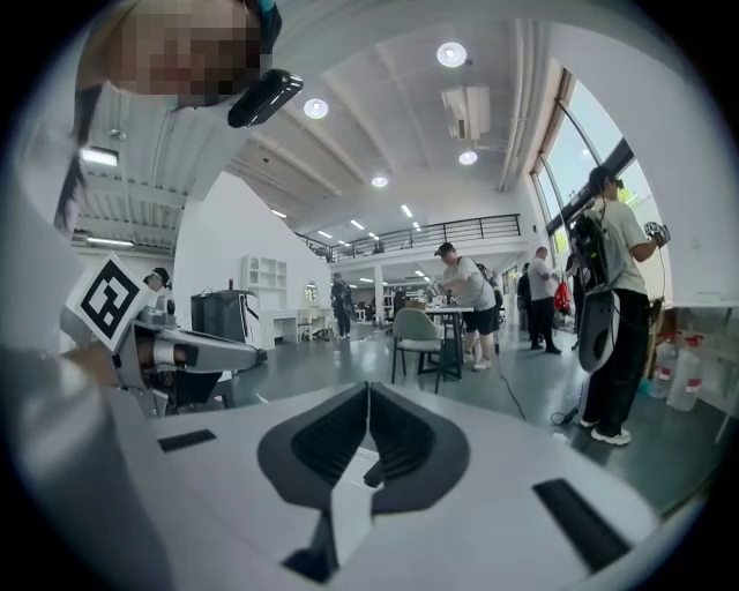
Q: Who's farther from the camera here, the surface at (454, 178) or the surface at (517, 195)?
a: the surface at (454, 178) b: the surface at (517, 195)
A: a
Q: Please tell me the depth of the surface at (361, 299) as seen from the camera.
a: 4.94 meters b: 7.92 meters
A: b
Q: Who is nearer to the camera, the surface at (364, 170) or the surface at (300, 241)?
a: the surface at (300, 241) b: the surface at (364, 170)
A: a
